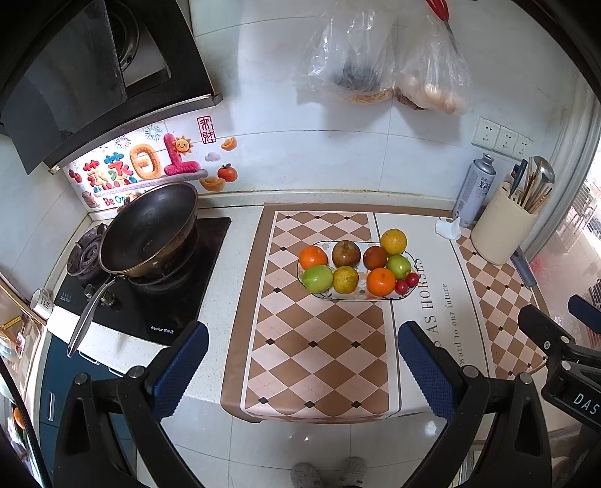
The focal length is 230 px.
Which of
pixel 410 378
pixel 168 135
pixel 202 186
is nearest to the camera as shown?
pixel 410 378

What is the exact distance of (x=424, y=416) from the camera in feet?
2.821

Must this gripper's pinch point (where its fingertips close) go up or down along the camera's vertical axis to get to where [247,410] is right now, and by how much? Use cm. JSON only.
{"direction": "down", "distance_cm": 25.4}

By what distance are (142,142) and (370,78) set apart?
654mm

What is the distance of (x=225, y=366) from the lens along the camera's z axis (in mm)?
399

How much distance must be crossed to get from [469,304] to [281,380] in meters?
0.468

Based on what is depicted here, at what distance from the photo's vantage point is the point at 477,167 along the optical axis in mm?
472

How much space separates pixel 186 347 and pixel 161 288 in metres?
0.527

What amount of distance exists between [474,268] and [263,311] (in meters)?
0.574

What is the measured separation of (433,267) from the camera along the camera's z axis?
52.5 cm

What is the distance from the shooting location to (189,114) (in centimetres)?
47.6

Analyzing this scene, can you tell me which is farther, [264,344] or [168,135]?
[168,135]

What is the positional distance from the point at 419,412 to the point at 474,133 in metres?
0.710

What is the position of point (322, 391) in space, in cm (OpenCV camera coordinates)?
(3.6, 25.0, 36.5)

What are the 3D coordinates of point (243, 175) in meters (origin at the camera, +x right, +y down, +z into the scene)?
(-0.175, -0.233, 0.640)

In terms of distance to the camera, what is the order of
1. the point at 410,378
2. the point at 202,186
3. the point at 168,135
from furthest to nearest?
the point at 202,186 > the point at 168,135 > the point at 410,378

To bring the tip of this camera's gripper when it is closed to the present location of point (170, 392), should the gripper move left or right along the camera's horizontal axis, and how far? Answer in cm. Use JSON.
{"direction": "left", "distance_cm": 5.3}

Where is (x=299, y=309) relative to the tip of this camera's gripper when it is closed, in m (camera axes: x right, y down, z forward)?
(-0.007, 0.082, 0.347)

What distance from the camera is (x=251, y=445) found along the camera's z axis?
0.829 metres

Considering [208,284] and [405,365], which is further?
[208,284]

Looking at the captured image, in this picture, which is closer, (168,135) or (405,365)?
(405,365)

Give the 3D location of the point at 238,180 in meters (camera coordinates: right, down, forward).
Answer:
(-0.194, -0.223, 0.653)

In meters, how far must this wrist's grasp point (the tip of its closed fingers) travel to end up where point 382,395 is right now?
0.347

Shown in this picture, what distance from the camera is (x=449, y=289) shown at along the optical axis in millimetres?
482

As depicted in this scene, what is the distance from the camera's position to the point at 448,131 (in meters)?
0.466

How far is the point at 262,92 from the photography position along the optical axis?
1.455 ft

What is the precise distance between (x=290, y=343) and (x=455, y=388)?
39.9 cm
